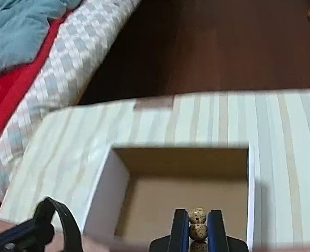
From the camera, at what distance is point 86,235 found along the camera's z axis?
256 mm

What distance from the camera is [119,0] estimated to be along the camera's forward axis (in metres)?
0.97

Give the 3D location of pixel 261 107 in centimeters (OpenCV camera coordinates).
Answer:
(16.4, -3.1, 38.4)

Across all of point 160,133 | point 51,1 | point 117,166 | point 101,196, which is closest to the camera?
point 101,196

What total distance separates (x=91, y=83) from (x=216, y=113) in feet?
3.69

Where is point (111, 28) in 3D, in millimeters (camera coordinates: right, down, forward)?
(-155, -328, 829)

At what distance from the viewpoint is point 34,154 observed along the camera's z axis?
47.4 cm

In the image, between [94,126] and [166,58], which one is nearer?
[94,126]

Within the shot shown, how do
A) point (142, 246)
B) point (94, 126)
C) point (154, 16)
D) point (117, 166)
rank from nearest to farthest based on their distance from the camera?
point (142, 246)
point (117, 166)
point (94, 126)
point (154, 16)

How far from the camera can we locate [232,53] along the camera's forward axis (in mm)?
1257

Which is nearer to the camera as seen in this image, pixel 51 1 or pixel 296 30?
pixel 51 1

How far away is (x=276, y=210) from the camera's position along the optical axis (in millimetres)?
273

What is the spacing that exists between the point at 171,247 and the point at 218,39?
143.7cm

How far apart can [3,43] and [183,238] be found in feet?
2.75

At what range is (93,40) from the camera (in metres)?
0.75

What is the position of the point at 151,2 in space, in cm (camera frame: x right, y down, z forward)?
(-6.3, -104.7, 205.2)

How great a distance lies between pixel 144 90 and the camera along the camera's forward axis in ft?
4.05

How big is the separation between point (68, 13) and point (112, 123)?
654mm

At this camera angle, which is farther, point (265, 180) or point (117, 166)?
point (117, 166)

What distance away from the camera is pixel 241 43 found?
1.30 m

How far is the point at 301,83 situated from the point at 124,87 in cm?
83.6

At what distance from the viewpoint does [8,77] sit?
2.168ft

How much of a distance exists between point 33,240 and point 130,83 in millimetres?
1190
